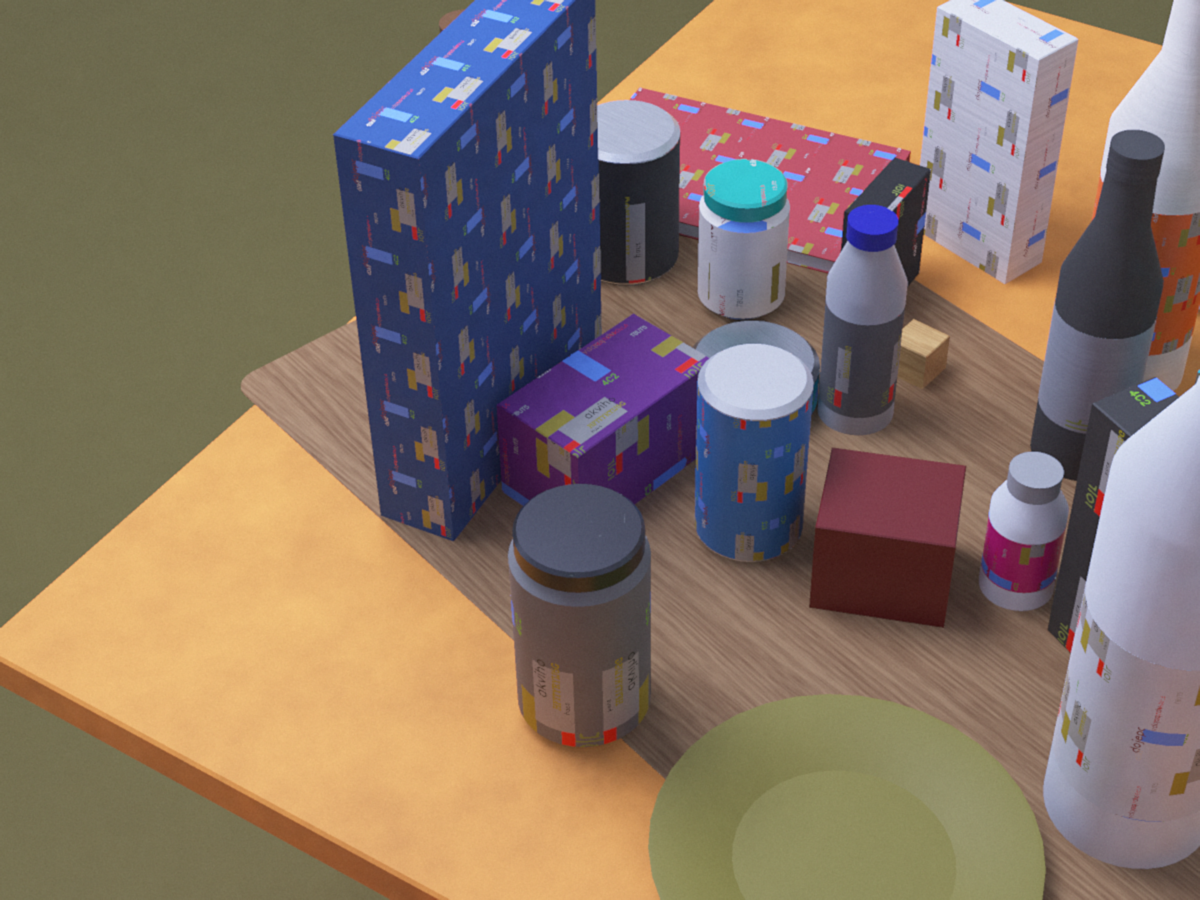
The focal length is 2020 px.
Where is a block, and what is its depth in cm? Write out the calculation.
Location: (922, 354)
Endpoints: (919, 387), (927, 326)
Size in pixels = √((927 - 919)² + (387 - 326)²) = 62 px
Actual size ≈ 4.0 cm
Depth = focal length × actual size / size in pixels = 2020 × 4.0 / 62 = 130.3 cm
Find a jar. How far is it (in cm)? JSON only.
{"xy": [581, 614], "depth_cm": 103.1}
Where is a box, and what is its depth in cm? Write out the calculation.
Location: (604, 416)
Endpoints: (563, 361), (650, 491)
Size in pixels = √((650 - 563)² + (491 - 361)²) = 156 px
Actual size ≈ 9.8 cm
Depth = focal length × actual size / size in pixels = 2020 × 9.8 / 156 = 126.9 cm
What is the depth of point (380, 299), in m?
1.121
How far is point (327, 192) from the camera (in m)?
2.577
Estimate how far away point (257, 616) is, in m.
1.187
